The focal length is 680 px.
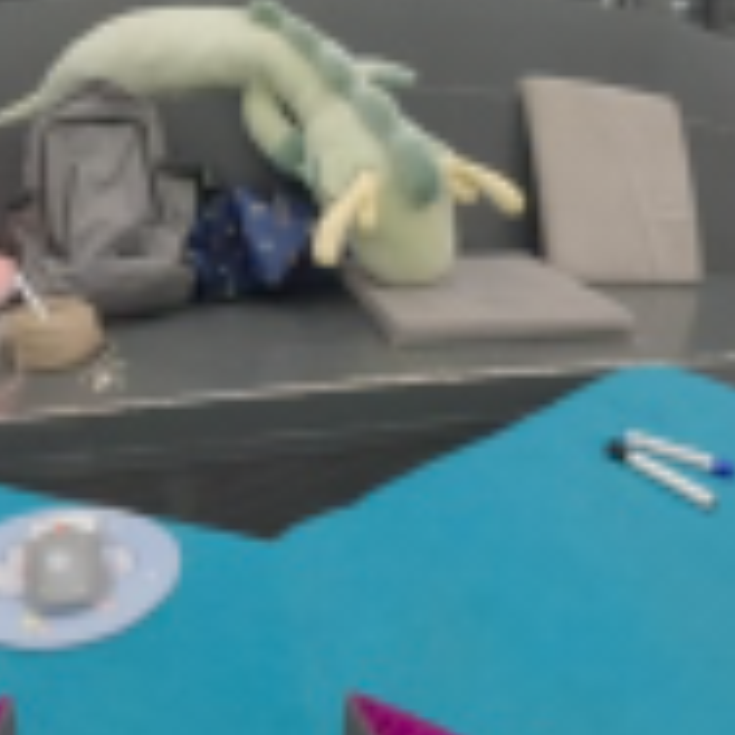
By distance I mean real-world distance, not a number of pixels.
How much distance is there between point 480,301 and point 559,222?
43.2 cm

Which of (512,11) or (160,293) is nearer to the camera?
(160,293)

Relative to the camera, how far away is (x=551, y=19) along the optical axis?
6.366ft

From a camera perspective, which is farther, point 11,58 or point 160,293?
point 11,58

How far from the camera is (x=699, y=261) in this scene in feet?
5.173

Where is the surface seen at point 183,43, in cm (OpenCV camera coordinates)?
(-32.7, -66.8, 124.5)

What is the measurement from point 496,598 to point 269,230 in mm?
863

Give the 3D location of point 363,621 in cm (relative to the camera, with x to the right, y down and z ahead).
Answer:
(0.3, 18.0, 47.2)

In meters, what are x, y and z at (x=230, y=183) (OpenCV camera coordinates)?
(-0.260, -0.376, 1.335)

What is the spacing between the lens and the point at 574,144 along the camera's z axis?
57.26 inches

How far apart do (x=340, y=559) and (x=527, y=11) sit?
77.24 inches

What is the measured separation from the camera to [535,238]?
62.17 inches

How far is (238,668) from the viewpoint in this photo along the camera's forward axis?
418 mm

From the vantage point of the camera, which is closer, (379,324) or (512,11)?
(379,324)

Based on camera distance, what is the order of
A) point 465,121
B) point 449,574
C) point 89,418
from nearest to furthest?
point 449,574 → point 89,418 → point 465,121

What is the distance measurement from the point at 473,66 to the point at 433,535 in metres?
1.730

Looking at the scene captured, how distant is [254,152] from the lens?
1331 mm

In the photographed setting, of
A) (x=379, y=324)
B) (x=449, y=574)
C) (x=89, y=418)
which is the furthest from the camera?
(x=379, y=324)

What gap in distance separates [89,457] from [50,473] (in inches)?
2.30

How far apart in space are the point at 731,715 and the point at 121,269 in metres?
1.080

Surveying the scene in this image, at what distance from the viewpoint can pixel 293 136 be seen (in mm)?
1259

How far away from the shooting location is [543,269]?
1.425 m

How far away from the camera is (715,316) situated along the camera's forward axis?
4.319ft
